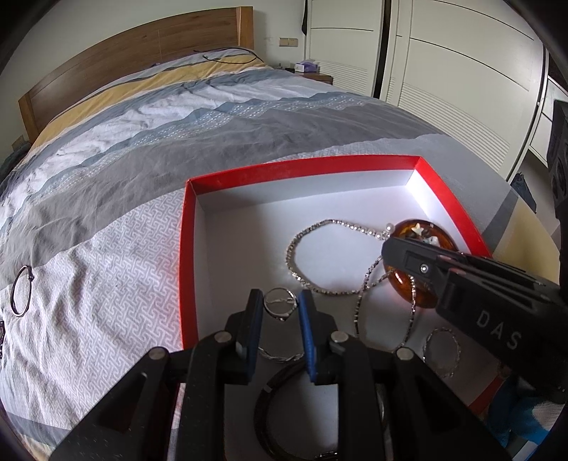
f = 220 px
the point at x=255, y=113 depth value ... 31.2 cm
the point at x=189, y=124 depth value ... 30.9 cm
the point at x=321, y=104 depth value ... 37.7 cm
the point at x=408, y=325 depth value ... 11.7 cm
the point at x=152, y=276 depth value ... 13.4 cm
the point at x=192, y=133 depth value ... 28.0 cm
